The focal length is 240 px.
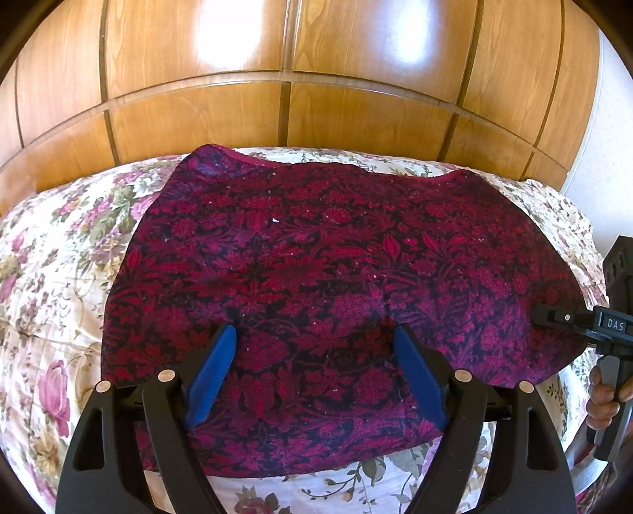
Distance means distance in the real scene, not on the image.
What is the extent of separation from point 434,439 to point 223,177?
0.27 meters

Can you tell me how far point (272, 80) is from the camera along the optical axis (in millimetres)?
355

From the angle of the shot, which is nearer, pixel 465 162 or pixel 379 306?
pixel 379 306

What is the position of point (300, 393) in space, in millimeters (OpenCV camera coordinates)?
(-7, 57, 95)

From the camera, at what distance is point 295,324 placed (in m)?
0.11

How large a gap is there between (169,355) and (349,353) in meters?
0.09

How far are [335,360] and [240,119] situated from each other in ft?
1.54

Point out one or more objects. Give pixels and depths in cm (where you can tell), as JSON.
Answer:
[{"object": "glossy wooden headboard", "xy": [277, 79], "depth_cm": 35.4}, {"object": "cloth", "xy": [336, 277], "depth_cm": 12.7}, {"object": "bed", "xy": [59, 277]}]

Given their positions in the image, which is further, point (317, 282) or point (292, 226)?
point (292, 226)

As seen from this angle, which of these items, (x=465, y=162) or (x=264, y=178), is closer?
(x=264, y=178)

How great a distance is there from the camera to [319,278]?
127mm

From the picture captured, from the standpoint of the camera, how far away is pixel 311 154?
372 mm

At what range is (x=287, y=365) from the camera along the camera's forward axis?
0.333 ft

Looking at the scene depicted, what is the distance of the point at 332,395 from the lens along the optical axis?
0.311 ft

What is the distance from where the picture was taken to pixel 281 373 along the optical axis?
0.326 ft

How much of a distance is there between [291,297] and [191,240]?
3.07 inches

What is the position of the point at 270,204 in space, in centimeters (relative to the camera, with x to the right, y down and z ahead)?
(-3.4, -4.3, 17.1)

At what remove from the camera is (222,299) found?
0.12 meters
